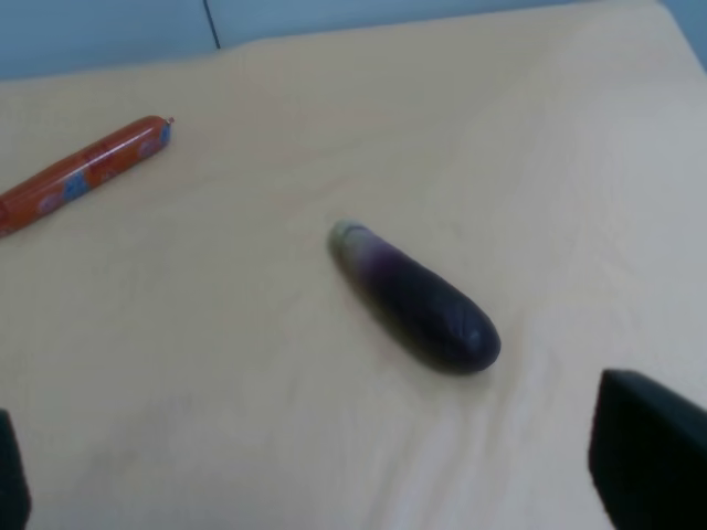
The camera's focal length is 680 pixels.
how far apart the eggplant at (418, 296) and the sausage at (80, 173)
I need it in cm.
28.9 cm.

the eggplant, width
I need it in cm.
4.5 cm.

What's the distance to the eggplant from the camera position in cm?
42.2 cm.

